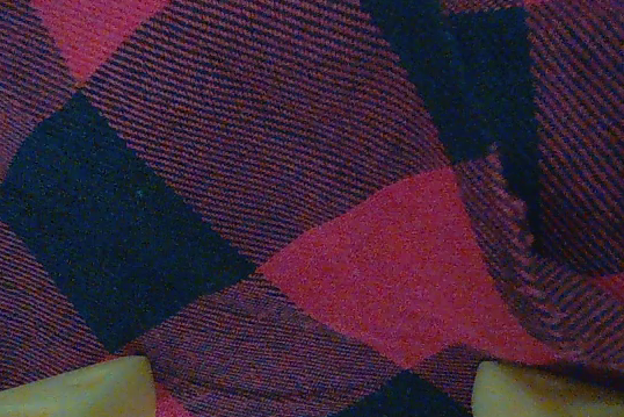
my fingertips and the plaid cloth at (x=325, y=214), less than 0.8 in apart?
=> no
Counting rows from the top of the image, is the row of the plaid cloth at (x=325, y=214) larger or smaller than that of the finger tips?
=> smaller
